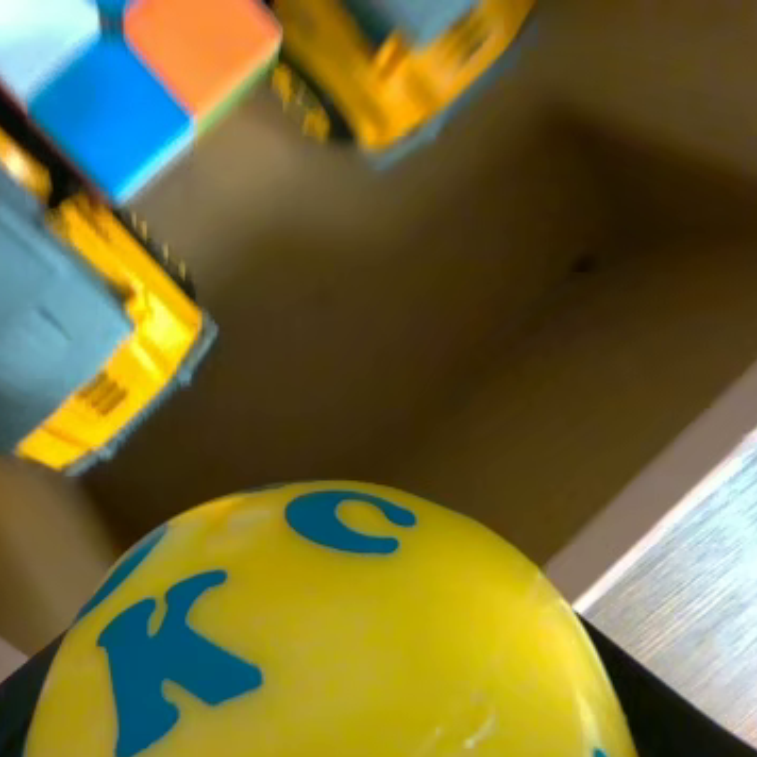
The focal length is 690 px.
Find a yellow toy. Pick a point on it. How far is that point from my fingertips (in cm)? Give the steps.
Where the fingertips would meet: at (329, 629), depth: about 9.5 cm
Yellow toy: at (322, 626), depth: about 6.2 cm
Ahead = object depth - fingertip depth = 6.2 - 9.5 = -3.3 cm
Right of the fingertips: about 0.0 cm
Down from the fingertips: about -1.2 cm
Total distance = sqrt(ahead^2 + right^2 + down^2) = sqrt((-3.3)^2 + 0.0^2 + (-1.2)^2) = 3.5 cm
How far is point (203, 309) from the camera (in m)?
0.20
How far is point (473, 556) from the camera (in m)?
0.07
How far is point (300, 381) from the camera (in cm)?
21.2
